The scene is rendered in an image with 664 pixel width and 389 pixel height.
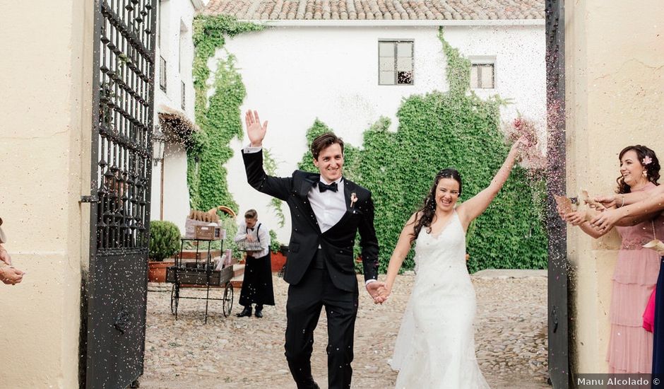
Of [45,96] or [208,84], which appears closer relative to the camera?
[45,96]

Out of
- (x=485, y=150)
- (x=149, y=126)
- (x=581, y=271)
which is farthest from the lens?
(x=485, y=150)

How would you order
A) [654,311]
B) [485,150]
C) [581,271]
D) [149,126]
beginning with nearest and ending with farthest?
[654,311]
[581,271]
[149,126]
[485,150]

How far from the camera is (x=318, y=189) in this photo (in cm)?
469

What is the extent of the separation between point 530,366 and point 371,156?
1109 centimetres

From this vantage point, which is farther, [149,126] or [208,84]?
[208,84]

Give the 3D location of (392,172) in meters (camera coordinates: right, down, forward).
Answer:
(1.50, -0.55, 17.42)

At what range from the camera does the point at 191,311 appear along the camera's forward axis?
10734mm

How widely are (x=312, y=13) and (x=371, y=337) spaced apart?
37.6 ft

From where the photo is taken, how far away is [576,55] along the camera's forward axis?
4.49 metres

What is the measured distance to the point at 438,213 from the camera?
16.7 ft

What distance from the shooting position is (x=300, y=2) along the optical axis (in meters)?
19.7

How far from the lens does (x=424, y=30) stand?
17.9 metres

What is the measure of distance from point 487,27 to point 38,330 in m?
15.8

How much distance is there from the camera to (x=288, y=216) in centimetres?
1764

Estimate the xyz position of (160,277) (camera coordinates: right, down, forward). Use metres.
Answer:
(-3.24, 1.57, 13.28)

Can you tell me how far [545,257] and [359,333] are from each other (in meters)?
9.16

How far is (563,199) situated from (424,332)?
146cm

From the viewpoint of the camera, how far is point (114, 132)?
5156 mm

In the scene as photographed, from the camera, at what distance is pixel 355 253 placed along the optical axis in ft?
57.0

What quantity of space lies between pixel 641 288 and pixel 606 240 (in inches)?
14.7

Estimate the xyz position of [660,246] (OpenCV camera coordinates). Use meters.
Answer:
(1.59, 0.25, 3.40)

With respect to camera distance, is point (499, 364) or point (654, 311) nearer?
point (654, 311)
